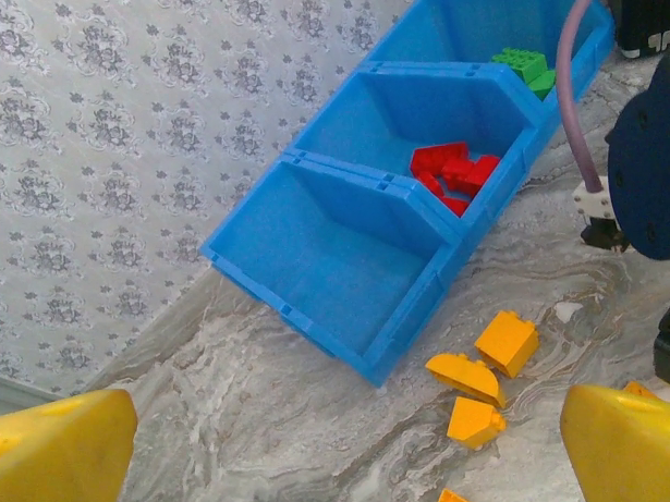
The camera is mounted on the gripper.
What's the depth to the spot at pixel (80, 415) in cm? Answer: 7.8cm
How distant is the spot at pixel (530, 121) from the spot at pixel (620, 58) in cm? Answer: 18.6cm
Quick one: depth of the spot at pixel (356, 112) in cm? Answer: 54.9cm
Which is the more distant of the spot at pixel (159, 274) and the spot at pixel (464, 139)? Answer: The spot at pixel (159, 274)
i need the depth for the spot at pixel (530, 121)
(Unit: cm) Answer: 41.3cm
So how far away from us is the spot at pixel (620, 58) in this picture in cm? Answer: 48.7cm
